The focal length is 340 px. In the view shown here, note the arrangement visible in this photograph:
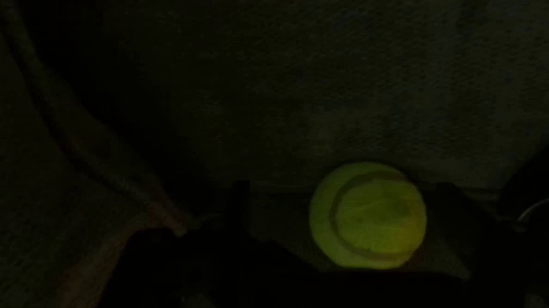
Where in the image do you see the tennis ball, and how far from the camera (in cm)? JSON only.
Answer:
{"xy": [369, 216], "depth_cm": 16.8}

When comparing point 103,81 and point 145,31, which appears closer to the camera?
point 145,31

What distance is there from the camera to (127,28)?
16.9cm

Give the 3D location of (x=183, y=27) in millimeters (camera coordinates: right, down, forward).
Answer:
(-43, -61, 162)

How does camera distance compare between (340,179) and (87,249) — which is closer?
(87,249)

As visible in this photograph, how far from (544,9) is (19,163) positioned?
0.657 feet

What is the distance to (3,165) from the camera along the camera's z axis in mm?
113

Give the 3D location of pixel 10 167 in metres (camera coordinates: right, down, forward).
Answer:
(-0.089, 0.005, 0.116)

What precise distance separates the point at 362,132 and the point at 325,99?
2.9 centimetres

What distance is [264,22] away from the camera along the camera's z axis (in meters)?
0.153

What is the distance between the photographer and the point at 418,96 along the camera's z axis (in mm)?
160

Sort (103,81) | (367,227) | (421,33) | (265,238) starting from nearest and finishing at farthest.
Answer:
(421,33) < (367,227) < (103,81) < (265,238)

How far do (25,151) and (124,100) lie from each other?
80mm

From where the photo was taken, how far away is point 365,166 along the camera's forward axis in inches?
7.22

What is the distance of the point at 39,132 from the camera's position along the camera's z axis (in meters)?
0.132

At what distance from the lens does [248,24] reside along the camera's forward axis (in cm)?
15.5

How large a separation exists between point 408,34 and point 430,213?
0.108m

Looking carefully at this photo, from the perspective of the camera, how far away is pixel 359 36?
14.9cm
